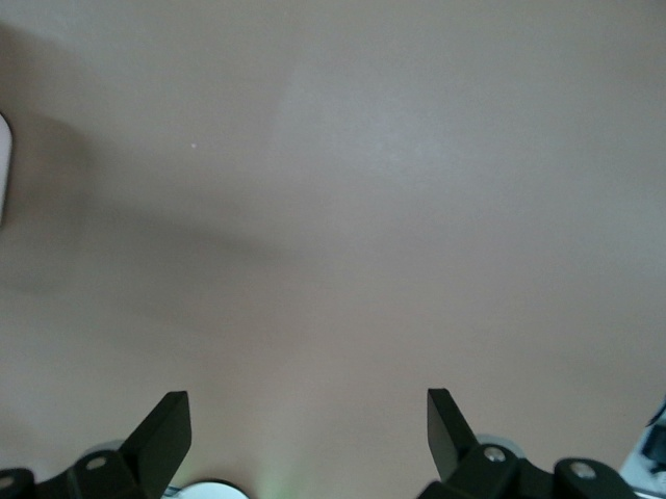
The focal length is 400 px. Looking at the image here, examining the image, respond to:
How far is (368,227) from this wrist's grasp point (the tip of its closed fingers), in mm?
435

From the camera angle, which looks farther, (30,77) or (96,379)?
(96,379)

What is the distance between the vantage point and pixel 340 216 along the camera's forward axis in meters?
0.58

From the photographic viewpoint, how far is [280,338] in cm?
62.0

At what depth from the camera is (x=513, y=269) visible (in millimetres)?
612

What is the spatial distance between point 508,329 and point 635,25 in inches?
17.95

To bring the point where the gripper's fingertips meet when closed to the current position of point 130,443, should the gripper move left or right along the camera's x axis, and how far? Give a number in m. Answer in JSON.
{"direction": "left", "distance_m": 0.049}

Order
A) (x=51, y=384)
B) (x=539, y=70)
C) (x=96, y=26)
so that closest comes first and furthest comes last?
1. (x=96, y=26)
2. (x=539, y=70)
3. (x=51, y=384)

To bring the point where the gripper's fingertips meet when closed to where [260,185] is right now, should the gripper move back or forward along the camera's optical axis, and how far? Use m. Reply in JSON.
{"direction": "forward", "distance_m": 0.398}

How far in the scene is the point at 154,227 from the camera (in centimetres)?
56.8

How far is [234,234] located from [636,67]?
0.60 m

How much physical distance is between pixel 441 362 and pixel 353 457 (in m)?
0.23

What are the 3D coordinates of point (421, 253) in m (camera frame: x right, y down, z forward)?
(0.128, 0.003, 0.598)

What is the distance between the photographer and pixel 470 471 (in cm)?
9.8

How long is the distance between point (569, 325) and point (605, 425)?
21.1cm

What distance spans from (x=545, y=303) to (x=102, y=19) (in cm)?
73.7

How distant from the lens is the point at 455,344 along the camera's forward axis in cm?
63.8

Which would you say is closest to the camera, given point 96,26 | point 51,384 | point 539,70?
point 96,26

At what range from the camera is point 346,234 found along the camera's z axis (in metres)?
0.58

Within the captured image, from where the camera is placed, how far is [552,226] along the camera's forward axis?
59.9 cm

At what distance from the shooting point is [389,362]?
2.099 feet

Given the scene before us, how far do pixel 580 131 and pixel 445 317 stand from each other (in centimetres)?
33.0

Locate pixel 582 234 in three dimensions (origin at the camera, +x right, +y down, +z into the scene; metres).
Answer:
(0.373, -0.025, 0.605)

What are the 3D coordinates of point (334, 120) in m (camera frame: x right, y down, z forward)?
(-0.001, -0.178, 0.545)

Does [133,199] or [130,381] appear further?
[130,381]

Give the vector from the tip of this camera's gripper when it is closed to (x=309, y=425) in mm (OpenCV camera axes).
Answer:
(-32, 228, 497)

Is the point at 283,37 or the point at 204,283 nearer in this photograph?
the point at 283,37
